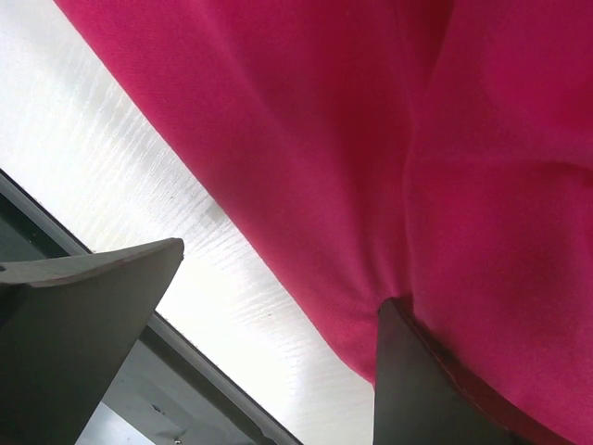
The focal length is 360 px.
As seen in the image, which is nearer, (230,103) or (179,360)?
(230,103)

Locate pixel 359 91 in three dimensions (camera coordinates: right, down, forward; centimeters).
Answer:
(1.8, -3.9, 10.4)

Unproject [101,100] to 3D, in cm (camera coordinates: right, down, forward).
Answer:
(-7.1, -4.6, 13.1)

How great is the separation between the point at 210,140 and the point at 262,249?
0.048 metres

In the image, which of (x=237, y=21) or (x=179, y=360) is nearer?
(x=237, y=21)

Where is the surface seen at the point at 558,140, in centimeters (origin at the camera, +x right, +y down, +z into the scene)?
(6.3, -2.1, 8.6)

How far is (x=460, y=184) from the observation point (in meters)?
0.101

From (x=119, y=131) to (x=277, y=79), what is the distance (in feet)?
0.225

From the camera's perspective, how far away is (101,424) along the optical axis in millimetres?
335

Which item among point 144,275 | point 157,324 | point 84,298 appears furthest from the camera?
point 157,324

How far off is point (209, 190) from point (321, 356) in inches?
4.48

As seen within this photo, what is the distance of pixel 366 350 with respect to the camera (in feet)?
0.514

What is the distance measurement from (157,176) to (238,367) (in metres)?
0.136

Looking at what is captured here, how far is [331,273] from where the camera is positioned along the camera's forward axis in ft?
0.467

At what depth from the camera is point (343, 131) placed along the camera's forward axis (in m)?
0.112

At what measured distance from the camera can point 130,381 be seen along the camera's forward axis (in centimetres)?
26.2

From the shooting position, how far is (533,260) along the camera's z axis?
10.0 cm

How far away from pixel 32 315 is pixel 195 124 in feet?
0.261

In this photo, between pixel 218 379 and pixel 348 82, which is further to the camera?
pixel 218 379

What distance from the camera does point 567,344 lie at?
0.109 m

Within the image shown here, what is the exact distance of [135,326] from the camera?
0.119m

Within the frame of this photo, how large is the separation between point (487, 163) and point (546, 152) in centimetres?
1.3

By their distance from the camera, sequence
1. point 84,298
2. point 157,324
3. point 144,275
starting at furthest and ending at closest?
point 157,324 → point 144,275 → point 84,298
